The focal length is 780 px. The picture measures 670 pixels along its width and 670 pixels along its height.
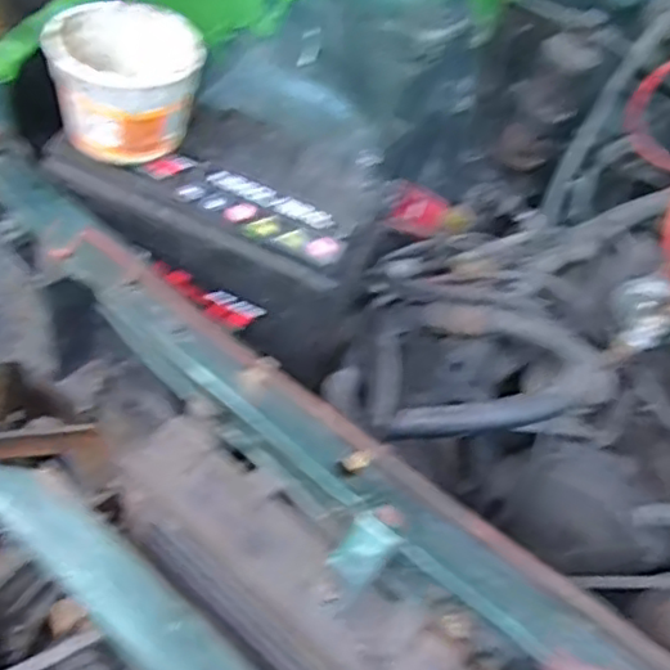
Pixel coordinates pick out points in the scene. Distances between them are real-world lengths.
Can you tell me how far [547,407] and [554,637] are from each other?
183 mm

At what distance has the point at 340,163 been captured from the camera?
594 mm

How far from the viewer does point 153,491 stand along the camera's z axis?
0.513m

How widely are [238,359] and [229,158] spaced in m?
0.172

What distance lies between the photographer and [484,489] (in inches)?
29.47

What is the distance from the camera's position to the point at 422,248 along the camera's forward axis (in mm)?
826

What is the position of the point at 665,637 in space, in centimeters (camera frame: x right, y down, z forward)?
(25.6, 23.5, 62.8)

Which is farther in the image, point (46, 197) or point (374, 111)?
point (374, 111)

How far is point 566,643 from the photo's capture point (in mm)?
421

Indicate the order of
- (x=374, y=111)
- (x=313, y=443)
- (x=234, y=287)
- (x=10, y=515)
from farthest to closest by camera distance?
(x=374, y=111), (x=234, y=287), (x=10, y=515), (x=313, y=443)

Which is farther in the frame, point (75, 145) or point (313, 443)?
point (75, 145)

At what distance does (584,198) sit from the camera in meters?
0.768

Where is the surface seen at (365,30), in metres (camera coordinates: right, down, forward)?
(0.028, -0.287, 0.729)

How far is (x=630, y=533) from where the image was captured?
2.205 ft

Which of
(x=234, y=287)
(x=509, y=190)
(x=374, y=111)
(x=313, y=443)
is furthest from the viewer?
(x=509, y=190)

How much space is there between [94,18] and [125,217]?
0.139 m

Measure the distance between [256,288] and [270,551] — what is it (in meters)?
0.194

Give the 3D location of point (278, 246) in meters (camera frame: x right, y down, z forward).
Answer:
(-0.040, -0.062, 0.542)

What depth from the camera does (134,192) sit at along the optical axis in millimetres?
557

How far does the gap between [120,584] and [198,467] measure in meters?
0.096

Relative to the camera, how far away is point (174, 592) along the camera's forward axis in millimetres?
518

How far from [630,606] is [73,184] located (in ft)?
1.821
